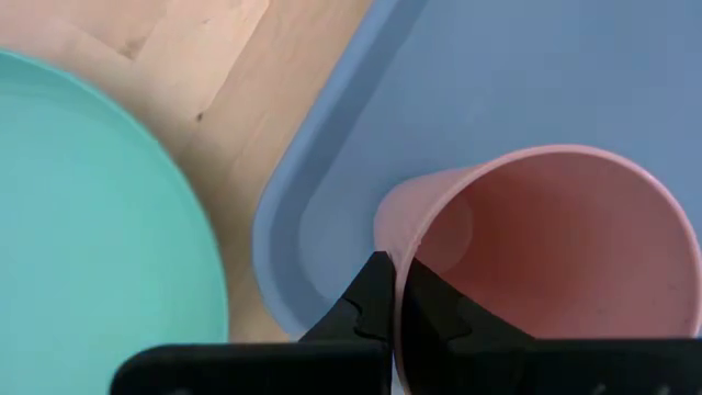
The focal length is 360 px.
From where the camera sits, does the surface at (388, 284) lie nearer than the surface at (544, 77)? Yes or no?

yes

The surface at (114, 170) — depth? Use a full sentence.

The distance between the lens and the surface at (114, 170) is 0.198 m.

Distance from camera to the surface at (253, 89) minus distance to the surface at (602, 234): what is it? Use a full sentence.

The depth of the surface at (253, 89) exceeds that of the surface at (602, 234) by 0.078 m.

